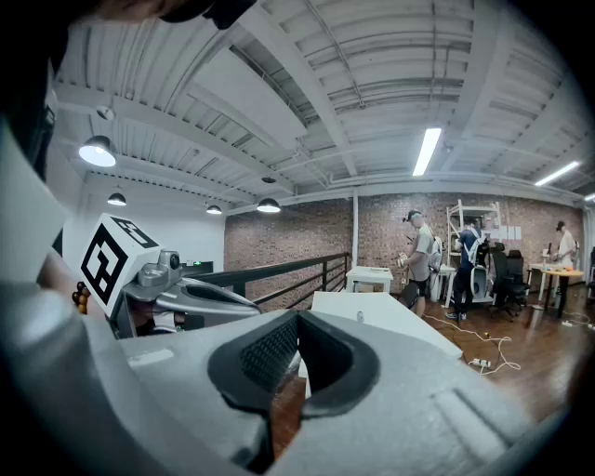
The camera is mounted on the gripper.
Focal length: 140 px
Prompt: What is the distance between the camera and the surface at (306, 191)? Use a full sentence.
Response: The surface at (306, 191) has a depth from the camera of 12.9 feet.

Prompt: What is the distance between the camera and the surface at (242, 236)? Use a full sentence.
Response: The surface at (242, 236) has a depth from the camera of 16.9 feet.

Prompt: What is the distance between the camera and the surface at (295, 178)? Use a full sentence.
Response: The surface at (295, 178) has a depth from the camera of 11.7 feet.

Prompt: What is the distance between the camera and the surface at (394, 221)? Use a full sentence.
Response: The surface at (394, 221) has a depth from the camera of 8.9 feet.

Prompt: What is the distance between the camera and the surface at (200, 178)? Use a full sentence.
Response: The surface at (200, 178) has a depth from the camera of 10.7 feet.

Prompt: What is the distance between the camera and the surface at (280, 148)? Use a full sentence.
Response: The surface at (280, 148) has a depth from the camera of 7.6 feet.

